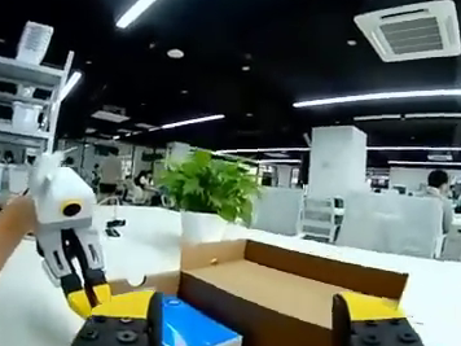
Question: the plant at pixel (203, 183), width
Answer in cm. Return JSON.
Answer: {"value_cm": 18.0}

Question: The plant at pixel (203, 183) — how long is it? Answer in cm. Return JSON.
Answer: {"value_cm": 33.2}

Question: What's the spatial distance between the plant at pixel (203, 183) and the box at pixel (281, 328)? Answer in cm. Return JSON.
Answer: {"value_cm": 63.8}

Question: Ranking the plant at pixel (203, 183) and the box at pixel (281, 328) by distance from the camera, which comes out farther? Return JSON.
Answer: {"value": "plant"}

